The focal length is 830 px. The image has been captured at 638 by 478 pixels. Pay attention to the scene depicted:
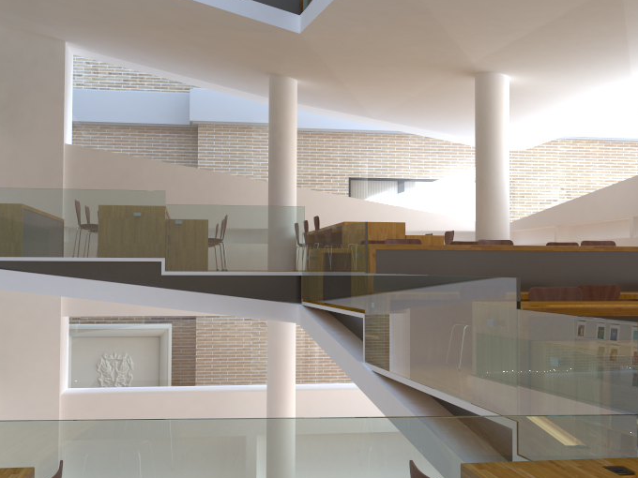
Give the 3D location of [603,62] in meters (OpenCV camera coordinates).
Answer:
(3.21, -1.99, 9.36)

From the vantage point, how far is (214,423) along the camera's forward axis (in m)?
3.26

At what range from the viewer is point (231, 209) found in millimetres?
9613

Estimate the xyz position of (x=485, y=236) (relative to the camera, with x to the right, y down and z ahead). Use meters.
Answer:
(2.08, -0.03, 10.39)

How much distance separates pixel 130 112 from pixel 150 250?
17.5ft

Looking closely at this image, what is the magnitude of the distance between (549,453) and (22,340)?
37.8 ft

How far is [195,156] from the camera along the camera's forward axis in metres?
14.2

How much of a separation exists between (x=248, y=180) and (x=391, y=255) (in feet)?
23.6

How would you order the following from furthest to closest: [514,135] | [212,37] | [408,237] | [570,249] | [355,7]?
[514,135] → [212,37] → [408,237] → [355,7] → [570,249]

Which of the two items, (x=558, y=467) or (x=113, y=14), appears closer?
(x=558, y=467)

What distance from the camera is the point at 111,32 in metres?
12.1

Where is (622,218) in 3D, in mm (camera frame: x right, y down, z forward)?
(3964, -263, 10858)

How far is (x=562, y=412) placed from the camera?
3984 millimetres

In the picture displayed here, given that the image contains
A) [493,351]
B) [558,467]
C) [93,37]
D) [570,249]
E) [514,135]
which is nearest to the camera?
[558,467]

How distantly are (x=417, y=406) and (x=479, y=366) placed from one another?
1272 mm

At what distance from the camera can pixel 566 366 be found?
3956mm

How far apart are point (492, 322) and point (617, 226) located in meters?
7.17

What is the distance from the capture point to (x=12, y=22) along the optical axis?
43.1 ft

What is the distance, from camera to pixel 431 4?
26.0 ft

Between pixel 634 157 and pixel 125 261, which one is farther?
pixel 634 157

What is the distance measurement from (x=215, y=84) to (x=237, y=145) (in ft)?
3.67

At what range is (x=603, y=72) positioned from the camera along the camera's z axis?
9.79 metres

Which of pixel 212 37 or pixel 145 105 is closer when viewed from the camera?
pixel 212 37
